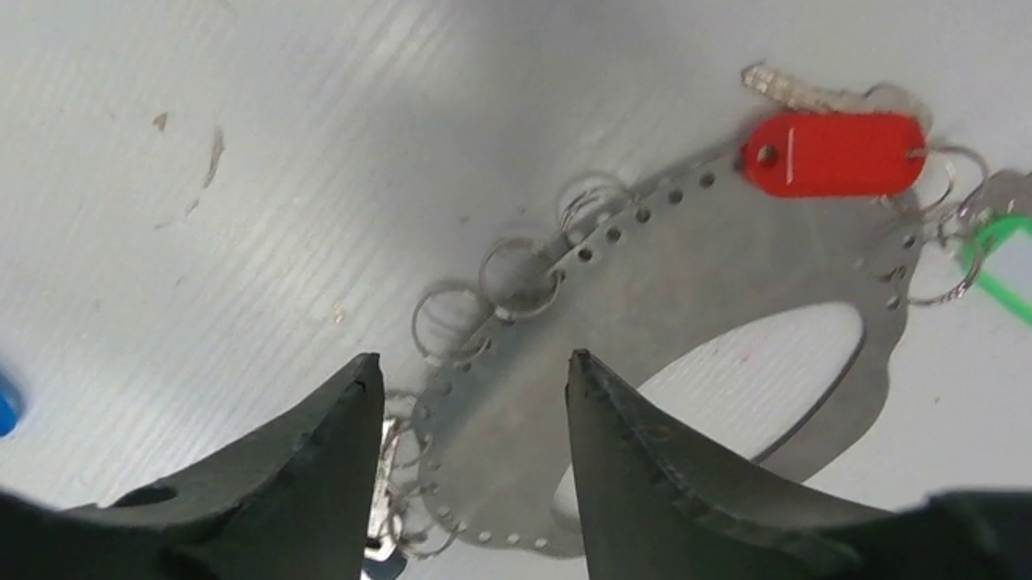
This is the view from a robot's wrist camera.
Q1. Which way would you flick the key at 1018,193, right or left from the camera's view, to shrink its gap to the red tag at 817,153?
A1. left

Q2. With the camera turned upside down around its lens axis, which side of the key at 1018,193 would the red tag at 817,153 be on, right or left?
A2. right

